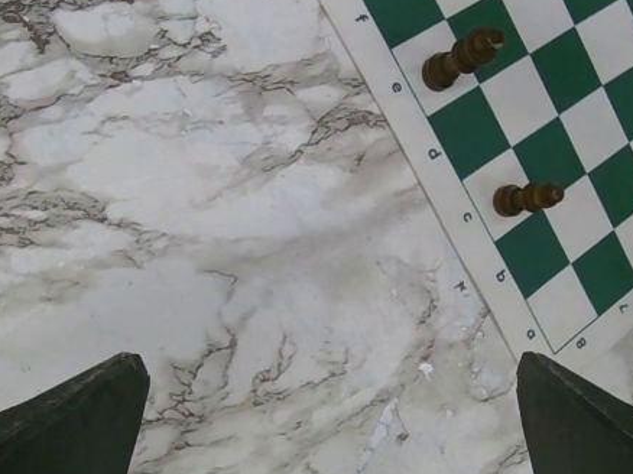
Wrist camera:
Relative to the camera, the green-and-white checkered board at (620, 107) sits at a depth of 14.3 inches.
Seen from the wrist camera, the dark pawn at (474, 49) is offset from the fingertips by 2.3 inches right.
Lining my fingers up with the green-and-white checkered board at (620, 107) takes a sideways move of 6.3 inches right.
